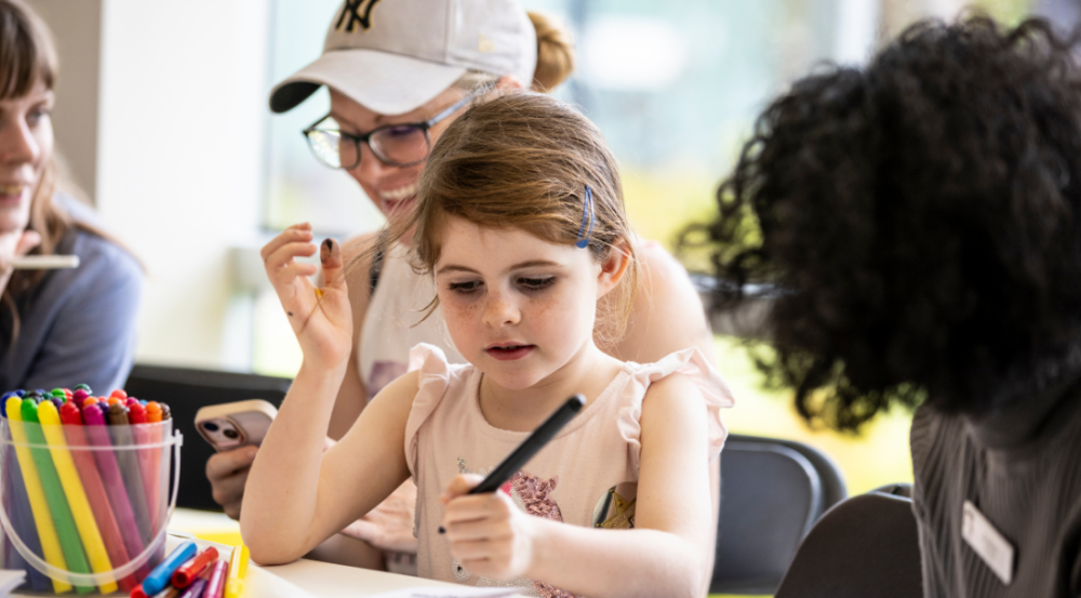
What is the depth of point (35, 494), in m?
1.748
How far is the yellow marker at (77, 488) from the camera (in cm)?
174.2
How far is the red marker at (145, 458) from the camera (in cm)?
176.0
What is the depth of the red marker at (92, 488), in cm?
174.4
